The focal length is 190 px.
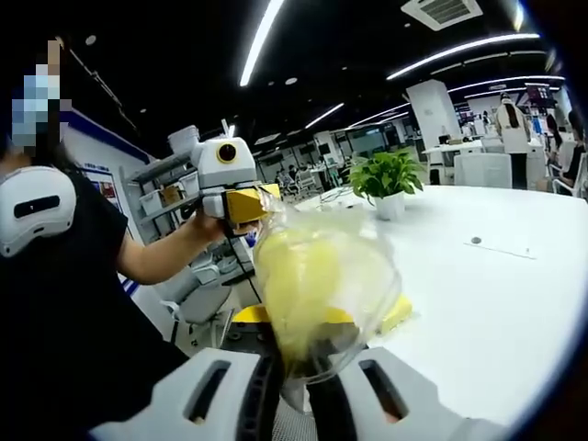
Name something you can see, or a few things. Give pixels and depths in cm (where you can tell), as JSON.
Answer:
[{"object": "potted plant", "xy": [385, 179], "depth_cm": 71.0}, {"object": "clear plastic bag", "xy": [322, 285]}]

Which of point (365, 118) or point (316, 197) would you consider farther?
point (365, 118)

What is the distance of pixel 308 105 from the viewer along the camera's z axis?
14.471 feet

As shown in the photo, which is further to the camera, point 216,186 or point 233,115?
point 233,115

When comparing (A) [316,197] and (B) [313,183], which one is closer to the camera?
(A) [316,197]

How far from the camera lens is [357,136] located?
5259 mm

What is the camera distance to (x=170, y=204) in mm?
1900

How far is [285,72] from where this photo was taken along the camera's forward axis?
8.787ft

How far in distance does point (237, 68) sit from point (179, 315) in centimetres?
315.4

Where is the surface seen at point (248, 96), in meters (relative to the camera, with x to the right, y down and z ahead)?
(-0.925, -2.378, 3.195)

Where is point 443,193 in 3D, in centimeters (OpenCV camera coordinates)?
(82.6, -13.5, 84.3)

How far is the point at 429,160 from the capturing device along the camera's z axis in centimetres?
365.9

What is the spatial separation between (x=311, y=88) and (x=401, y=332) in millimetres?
4523

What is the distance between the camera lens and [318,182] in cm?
548.8

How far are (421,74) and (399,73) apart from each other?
0.99m

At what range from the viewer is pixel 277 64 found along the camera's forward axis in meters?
2.39

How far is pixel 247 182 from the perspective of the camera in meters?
0.24

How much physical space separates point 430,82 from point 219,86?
4.99 meters
